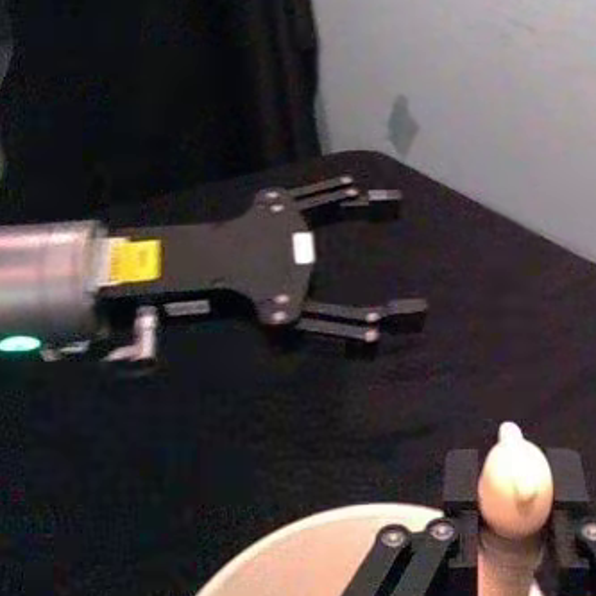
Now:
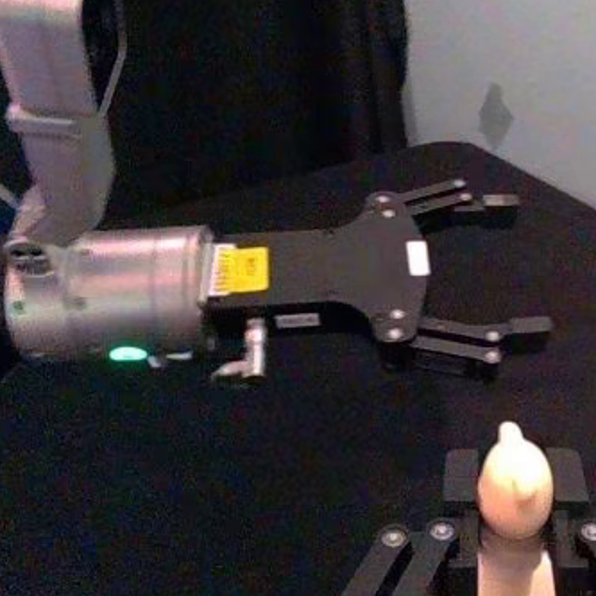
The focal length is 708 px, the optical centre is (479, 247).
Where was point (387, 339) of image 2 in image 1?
[271, 321]
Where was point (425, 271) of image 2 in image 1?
[309, 259]
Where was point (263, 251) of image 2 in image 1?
[155, 244]
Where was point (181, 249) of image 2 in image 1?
[71, 242]
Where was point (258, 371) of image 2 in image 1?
[148, 355]
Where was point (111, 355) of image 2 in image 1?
[2, 345]
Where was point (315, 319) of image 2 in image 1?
[205, 306]
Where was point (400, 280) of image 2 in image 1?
[285, 268]
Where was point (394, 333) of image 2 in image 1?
[278, 316]
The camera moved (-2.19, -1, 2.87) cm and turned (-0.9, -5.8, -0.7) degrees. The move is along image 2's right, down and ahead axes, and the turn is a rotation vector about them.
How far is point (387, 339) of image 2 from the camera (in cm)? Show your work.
Same point in image 1: (271, 321)
Lens distortion: small
With the camera's turn undone = (271, 321) rotated by (0.9, 5.8, 0.7) degrees = (346, 306)
Shift in x = 346 - 387 = -41 px
Pixels from centre = 346 - 479 = -133 px
Depth = (focal length × move right - pixels from centre × move ahead) / shift = (708 × (-2.19) - (-133) × 2.87) / (-41) = (-1550.52 - (-381.71)) / (-41) = -1168.81 / (-41) = 28.5 cm
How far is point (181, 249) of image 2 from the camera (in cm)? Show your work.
Same point in image 1: (71, 242)
Lens distortion: small
With the camera's turn undone = (71, 242) rotated by (0.9, 5.8, 0.7) degrees = (162, 227)
Shift in y = 227 - 249 = -22 px
Pixels from centre = 227 - 247 = -20 px
Depth = (focal length × move down - pixels from centre × move ahead) / shift = (708 × (-1) - (-20) × 2.87) / (-22) = (-708 - (-57.4)) / (-22) = -650.6 / (-22) = 29.6 cm
